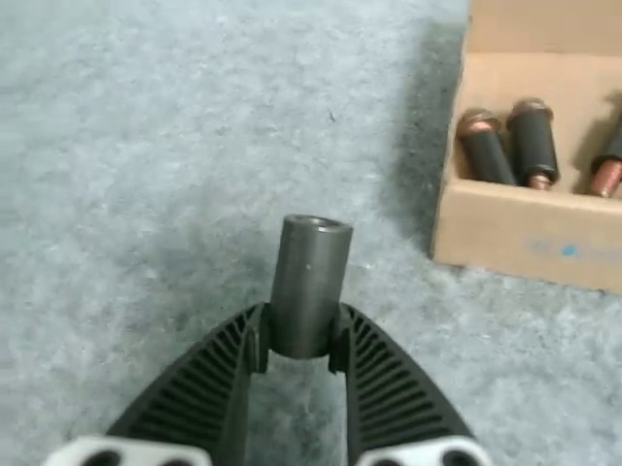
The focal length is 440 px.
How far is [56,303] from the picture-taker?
20.2 centimetres

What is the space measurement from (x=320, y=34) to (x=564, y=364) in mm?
239

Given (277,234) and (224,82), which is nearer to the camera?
(277,234)

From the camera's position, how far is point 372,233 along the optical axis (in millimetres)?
197

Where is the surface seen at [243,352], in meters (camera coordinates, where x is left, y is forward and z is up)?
(0.019, 0.104, -0.028)

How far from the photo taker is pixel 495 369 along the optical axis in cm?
15.8

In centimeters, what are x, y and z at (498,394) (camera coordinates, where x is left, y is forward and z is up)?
(-6.1, 15.3, -5.6)

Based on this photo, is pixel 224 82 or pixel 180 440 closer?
pixel 180 440

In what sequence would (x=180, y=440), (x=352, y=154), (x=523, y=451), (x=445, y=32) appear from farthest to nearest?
(x=445, y=32), (x=352, y=154), (x=523, y=451), (x=180, y=440)

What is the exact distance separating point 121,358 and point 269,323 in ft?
0.301

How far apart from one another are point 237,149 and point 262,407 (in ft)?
0.451

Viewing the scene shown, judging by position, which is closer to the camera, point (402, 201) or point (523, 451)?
point (523, 451)

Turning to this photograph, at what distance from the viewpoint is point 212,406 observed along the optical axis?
0.086m

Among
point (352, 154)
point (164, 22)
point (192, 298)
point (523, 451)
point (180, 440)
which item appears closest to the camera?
point (180, 440)

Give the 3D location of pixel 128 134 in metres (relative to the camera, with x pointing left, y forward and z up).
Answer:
(0.116, 0.262, 0.059)

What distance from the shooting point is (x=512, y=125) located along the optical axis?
0.680ft

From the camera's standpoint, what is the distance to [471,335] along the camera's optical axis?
16.6 centimetres

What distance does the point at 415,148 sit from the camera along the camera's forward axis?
0.731ft

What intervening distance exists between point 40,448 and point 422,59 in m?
0.266

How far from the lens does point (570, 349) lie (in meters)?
0.159

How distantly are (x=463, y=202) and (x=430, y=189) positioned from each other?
60mm

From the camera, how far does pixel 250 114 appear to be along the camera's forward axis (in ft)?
0.839
